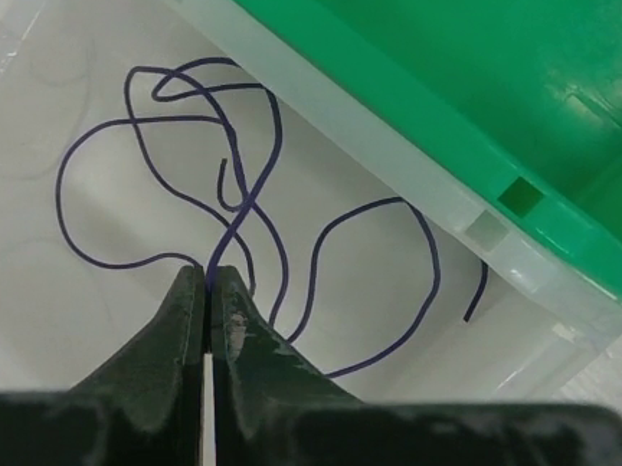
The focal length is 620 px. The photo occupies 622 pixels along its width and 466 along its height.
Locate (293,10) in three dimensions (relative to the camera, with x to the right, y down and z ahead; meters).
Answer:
(-0.004, -0.050, 0.137)

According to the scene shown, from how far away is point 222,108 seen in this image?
22.1 centimetres

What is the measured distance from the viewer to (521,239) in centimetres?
14.0

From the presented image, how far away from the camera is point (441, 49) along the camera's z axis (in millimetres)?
206

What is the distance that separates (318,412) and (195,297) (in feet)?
0.284

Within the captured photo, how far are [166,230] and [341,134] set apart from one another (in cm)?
11.2

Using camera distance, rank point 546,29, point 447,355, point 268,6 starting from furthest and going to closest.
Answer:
point 447,355 > point 546,29 > point 268,6

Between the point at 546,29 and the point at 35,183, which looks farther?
the point at 35,183

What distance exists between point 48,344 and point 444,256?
0.532ft

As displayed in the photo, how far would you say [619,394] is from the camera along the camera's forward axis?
0.223 metres

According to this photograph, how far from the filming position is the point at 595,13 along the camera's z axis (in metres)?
0.199

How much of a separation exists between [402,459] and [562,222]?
0.381 ft

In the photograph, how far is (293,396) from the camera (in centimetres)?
7.6

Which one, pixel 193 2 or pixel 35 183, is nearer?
pixel 193 2

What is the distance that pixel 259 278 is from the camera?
23.1cm

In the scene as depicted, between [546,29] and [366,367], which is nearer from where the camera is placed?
[546,29]

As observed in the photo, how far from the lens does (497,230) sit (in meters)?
0.141

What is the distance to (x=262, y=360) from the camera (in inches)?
3.50

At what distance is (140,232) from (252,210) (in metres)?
0.045

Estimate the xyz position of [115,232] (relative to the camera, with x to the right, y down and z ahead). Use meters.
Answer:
(-0.076, 0.000, 0.235)

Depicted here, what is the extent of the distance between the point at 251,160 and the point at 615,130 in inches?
4.57

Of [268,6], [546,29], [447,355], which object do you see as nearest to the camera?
[268,6]

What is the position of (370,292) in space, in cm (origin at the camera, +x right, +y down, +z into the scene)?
(2.0, 2.1, 22.7)
